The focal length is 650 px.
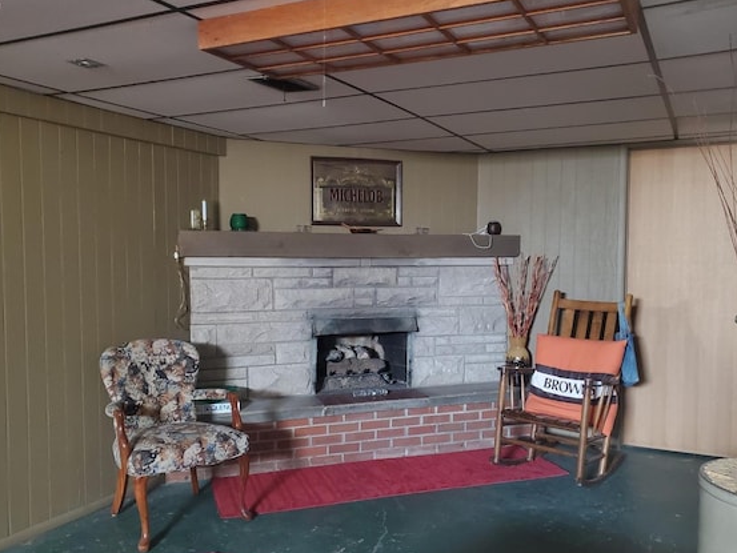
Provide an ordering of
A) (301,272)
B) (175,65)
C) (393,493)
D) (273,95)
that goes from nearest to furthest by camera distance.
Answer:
1. (175,65)
2. (273,95)
3. (393,493)
4. (301,272)

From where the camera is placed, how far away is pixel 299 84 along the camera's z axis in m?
2.74

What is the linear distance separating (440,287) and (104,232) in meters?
2.17

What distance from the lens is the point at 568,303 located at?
4327mm

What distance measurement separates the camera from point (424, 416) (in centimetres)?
416

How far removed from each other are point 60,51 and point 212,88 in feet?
2.18

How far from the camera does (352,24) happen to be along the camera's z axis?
183cm

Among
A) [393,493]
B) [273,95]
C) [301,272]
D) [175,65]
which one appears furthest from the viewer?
[301,272]

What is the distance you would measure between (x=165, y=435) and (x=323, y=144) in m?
2.18

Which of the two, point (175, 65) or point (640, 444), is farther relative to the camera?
point (640, 444)

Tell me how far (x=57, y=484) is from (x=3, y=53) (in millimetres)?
2004

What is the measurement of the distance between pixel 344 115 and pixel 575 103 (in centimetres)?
114

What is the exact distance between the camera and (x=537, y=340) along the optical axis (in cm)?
411

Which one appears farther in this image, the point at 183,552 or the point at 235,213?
the point at 235,213

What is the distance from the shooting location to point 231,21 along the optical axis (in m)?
1.98

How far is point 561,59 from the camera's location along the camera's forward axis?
234 cm

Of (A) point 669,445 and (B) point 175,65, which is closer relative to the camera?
(B) point 175,65

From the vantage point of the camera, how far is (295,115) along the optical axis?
3.38 metres

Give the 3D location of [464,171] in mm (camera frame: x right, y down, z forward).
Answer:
(703, -770, 4740)

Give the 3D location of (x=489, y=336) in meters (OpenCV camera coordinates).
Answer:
(0.86, 0.42, 4.54)

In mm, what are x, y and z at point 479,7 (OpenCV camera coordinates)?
(304, -740, 1787)

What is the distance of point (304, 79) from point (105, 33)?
0.80m

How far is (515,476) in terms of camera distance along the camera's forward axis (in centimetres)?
378
